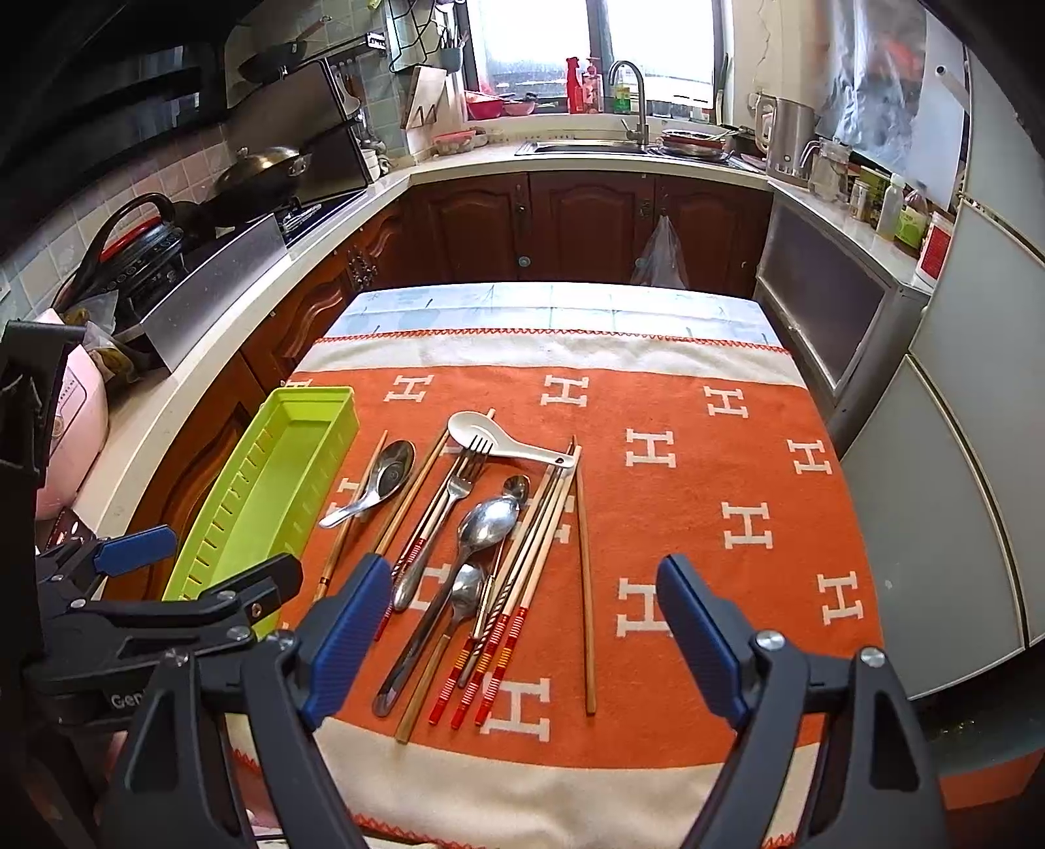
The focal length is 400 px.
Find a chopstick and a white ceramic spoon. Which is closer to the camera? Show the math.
Chopstick: pixel (346, 526), depth ≈ 31.9 cm
White ceramic spoon: pixel (466, 426), depth ≈ 36.2 cm
Compare the depths: 31.9 < 36.2
Answer: chopstick
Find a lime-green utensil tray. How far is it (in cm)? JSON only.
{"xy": [262, 505], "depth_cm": 34.0}
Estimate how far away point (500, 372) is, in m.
0.43
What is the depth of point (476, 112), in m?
1.15
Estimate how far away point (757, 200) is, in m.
0.86
